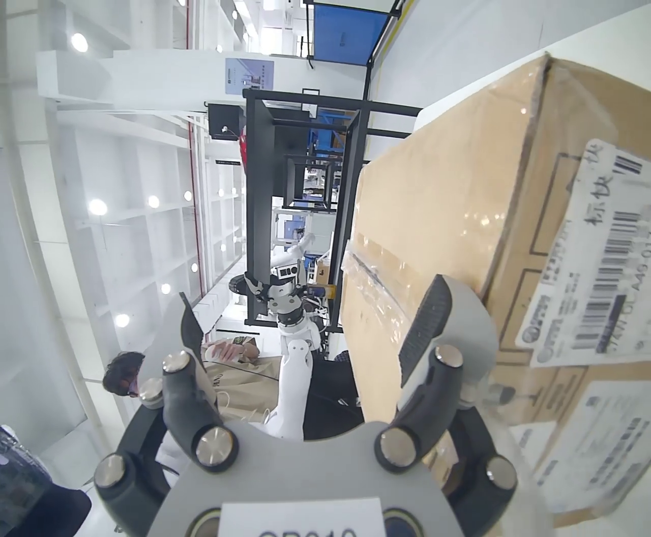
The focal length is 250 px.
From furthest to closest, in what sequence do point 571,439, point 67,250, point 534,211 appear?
point 67,250 > point 571,439 > point 534,211

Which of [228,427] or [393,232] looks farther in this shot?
[393,232]

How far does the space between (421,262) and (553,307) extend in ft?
0.21

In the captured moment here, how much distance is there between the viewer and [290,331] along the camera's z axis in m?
0.60

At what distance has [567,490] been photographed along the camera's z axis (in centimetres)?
12.0

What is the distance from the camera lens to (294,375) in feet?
2.06

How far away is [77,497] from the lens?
0.40 metres

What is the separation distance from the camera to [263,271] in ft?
3.29

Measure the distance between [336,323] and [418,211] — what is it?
0.87 metres

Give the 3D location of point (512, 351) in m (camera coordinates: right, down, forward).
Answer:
(0.077, 0.032, 0.095)

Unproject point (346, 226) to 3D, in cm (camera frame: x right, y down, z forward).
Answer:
(9.3, -14.4, 82.6)

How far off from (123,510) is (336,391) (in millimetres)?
1056

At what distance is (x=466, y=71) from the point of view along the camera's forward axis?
1.37 m

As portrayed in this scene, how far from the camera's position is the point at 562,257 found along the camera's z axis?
0.08 m

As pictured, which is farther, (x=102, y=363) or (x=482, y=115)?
(x=102, y=363)

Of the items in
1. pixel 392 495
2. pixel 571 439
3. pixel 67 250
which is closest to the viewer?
pixel 392 495

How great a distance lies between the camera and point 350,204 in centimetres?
80.0

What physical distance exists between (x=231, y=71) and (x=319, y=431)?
4.41 metres

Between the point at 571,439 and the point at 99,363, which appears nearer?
the point at 571,439

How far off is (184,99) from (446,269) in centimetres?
465.2

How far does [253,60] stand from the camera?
3.31m

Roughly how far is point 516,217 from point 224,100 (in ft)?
14.70

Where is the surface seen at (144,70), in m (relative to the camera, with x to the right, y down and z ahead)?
(-2.501, -2.903, 3.263)
